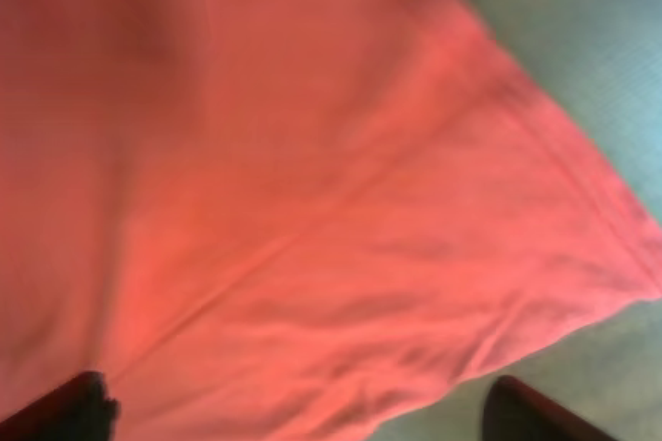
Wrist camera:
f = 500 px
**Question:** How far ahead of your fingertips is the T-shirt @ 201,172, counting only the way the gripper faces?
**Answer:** 0.160 meters

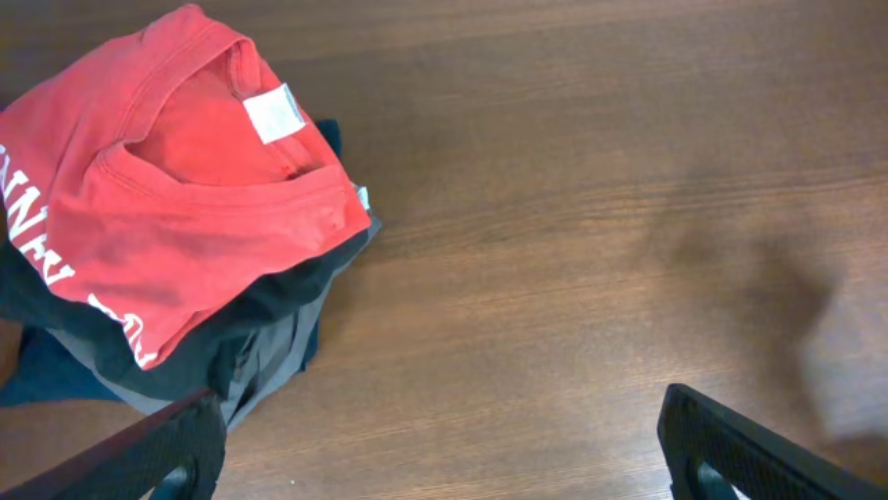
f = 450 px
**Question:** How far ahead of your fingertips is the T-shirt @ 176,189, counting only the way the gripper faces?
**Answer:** 0.215 meters

